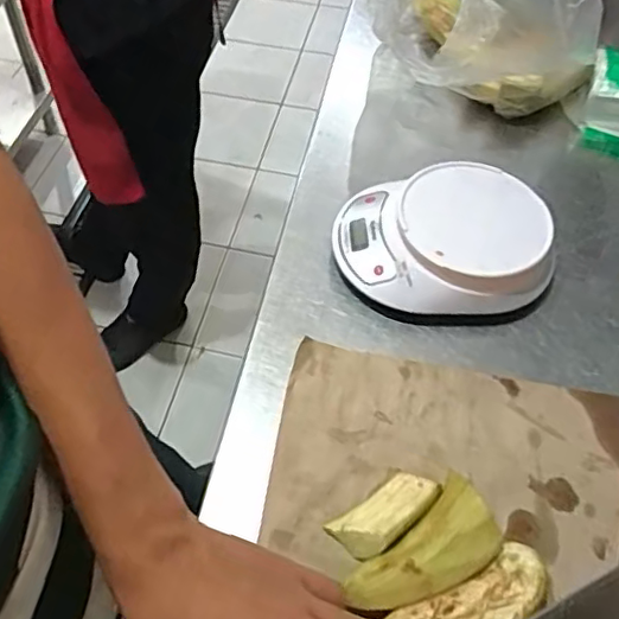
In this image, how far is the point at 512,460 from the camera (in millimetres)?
551

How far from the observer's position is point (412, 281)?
0.599 meters

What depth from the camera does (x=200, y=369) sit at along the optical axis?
1572mm

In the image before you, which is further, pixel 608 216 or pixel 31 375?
pixel 608 216

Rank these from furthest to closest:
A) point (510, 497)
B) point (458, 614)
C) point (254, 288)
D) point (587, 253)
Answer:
point (254, 288) → point (587, 253) → point (510, 497) → point (458, 614)

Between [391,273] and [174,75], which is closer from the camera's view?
[391,273]

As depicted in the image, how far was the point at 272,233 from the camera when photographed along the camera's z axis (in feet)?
6.028

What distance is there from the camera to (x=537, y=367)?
1.959 ft

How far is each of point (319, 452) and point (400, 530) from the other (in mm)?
88

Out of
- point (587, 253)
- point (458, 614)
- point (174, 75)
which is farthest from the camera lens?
point (174, 75)

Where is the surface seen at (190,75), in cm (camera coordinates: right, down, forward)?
(-16.9, -33.1, 90.9)

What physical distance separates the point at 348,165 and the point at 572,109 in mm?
279

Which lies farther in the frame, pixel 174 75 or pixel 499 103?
pixel 174 75

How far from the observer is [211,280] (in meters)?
1.760

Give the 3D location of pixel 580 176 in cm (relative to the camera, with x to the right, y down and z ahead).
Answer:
(30.3, -15.1, 75.3)

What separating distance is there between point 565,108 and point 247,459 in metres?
0.548

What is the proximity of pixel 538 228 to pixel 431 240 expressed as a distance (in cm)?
9.7

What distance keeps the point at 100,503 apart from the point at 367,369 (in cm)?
27.1

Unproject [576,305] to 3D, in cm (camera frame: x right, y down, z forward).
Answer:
(24.7, -0.7, 64.0)

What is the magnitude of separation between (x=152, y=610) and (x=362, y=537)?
165mm

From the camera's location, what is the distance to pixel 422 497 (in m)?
0.502

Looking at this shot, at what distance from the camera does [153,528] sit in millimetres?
384

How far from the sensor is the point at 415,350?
1.972ft
